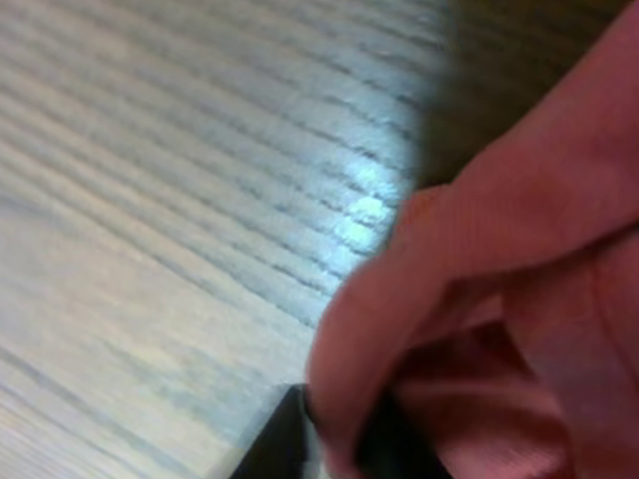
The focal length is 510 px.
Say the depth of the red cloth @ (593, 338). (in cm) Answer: 7.7 centimetres
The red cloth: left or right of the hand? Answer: Right
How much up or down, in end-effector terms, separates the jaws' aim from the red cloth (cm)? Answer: 2.4 centimetres up
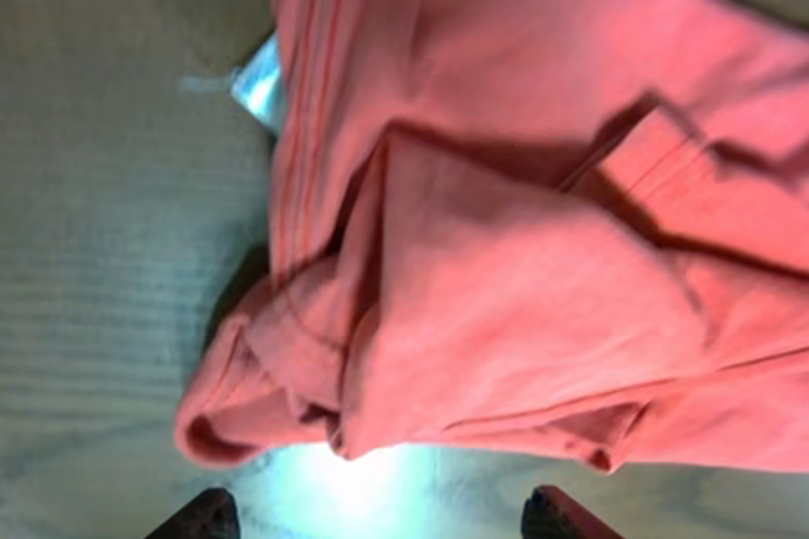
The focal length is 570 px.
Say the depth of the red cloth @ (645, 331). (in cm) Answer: 17.7 centimetres
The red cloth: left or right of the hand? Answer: Right
